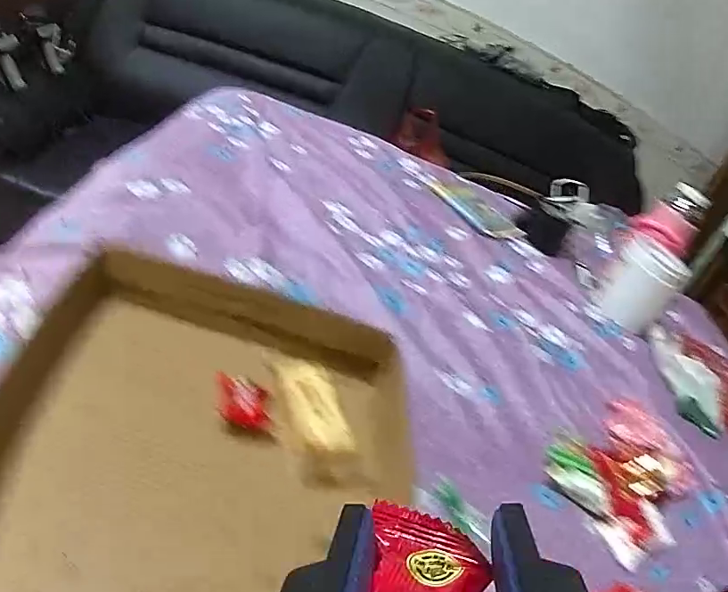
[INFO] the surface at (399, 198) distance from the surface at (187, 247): 0.31 metres
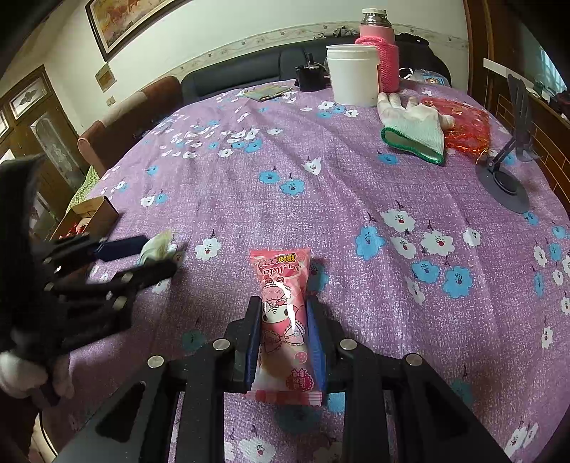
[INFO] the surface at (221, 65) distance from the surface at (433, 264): 1.69 metres
